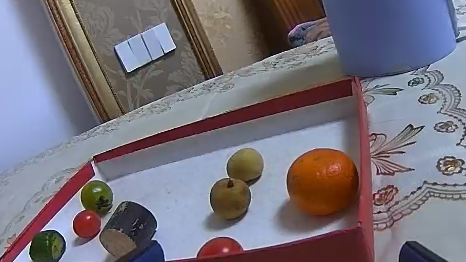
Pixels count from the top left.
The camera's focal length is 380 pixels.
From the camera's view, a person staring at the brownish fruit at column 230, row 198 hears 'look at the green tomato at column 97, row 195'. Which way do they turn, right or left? Left.
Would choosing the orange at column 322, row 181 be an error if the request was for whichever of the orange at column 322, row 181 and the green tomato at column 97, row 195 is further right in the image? No.
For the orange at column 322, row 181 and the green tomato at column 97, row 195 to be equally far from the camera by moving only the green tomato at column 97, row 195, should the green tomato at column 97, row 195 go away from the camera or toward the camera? Toward the camera.
